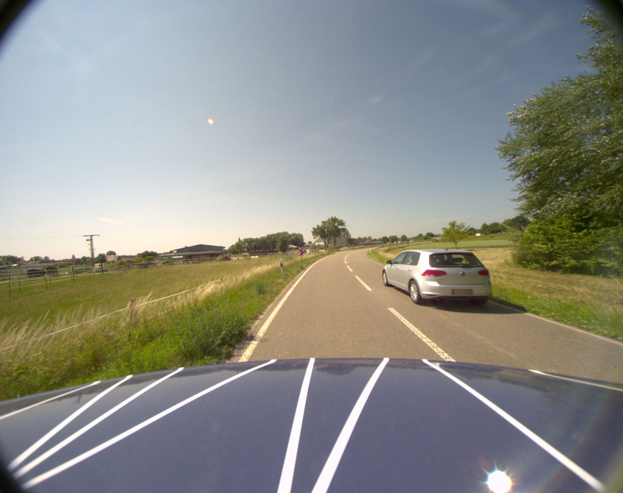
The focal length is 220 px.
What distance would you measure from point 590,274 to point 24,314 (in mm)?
32061

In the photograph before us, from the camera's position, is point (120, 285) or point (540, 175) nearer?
point (540, 175)

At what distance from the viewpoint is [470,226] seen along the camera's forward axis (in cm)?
4474

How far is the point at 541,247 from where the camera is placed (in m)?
13.7

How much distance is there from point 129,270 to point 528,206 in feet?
210

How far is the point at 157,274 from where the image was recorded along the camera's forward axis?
34644mm

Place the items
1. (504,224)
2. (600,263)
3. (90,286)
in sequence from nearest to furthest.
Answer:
(600,263)
(504,224)
(90,286)

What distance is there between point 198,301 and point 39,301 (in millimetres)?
17888

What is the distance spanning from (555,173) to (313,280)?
51.1 ft

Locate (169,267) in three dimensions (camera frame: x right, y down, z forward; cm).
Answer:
(-3248, 411, 4947)

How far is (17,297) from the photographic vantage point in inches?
791

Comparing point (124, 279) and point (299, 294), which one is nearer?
point (299, 294)

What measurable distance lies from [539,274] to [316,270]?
12.0 metres

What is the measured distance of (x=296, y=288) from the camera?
28.6ft

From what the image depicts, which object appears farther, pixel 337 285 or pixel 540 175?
pixel 540 175

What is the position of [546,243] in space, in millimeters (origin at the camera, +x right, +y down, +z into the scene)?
(14630, -370, 13669)

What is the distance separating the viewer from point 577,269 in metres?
12.7

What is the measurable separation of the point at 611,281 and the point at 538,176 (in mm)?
6646

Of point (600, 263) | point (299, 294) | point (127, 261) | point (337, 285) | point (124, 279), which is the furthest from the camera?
point (127, 261)

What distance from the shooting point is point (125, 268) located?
173 ft

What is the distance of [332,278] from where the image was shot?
11.0m

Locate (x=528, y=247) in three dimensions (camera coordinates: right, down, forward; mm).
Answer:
(14199, -81, 14404)

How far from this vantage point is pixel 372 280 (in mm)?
10564
